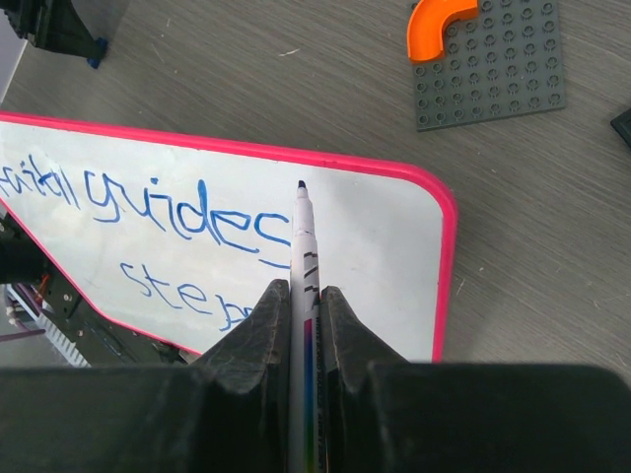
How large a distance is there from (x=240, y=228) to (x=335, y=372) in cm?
20.1

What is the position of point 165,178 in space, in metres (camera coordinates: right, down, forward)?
(-0.092, -0.035, 0.262)

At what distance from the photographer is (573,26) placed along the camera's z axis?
1.210ft

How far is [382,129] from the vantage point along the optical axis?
1.428 ft

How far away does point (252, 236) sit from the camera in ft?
0.873

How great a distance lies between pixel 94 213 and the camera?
33.7 cm

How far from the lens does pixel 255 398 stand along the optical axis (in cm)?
5.7

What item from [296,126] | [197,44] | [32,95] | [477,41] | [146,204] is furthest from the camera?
[32,95]

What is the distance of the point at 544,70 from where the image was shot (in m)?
0.371

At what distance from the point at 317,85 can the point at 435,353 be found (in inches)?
12.43

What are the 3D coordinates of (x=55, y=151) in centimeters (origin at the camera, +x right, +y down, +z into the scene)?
(-18.0, -5.9, 29.4)

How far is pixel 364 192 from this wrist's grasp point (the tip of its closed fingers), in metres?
0.069

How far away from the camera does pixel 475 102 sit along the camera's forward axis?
39.3 centimetres

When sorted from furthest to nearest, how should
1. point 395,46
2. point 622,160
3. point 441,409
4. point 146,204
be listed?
point 395,46 → point 622,160 → point 146,204 → point 441,409

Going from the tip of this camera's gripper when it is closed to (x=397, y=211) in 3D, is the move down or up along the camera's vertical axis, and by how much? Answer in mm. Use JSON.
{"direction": "up", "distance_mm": 32}

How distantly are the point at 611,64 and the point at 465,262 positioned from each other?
206 millimetres

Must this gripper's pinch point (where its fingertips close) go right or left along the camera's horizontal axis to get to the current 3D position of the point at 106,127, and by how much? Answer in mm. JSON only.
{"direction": "left", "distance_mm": 121}

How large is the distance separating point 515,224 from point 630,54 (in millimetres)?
165

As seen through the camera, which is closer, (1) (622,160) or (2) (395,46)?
(1) (622,160)

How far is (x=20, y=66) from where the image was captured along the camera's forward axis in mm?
665

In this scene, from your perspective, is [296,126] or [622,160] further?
[296,126]

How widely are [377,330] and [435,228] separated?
112mm

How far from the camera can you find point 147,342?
546 millimetres

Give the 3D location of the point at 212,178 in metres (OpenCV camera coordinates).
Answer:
(-0.058, -0.033, 0.242)

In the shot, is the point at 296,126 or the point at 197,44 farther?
the point at 197,44

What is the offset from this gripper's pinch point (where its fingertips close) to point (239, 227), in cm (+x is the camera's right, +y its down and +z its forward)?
(-4.4, -2.6, 11.6)

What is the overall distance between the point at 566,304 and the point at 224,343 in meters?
0.366
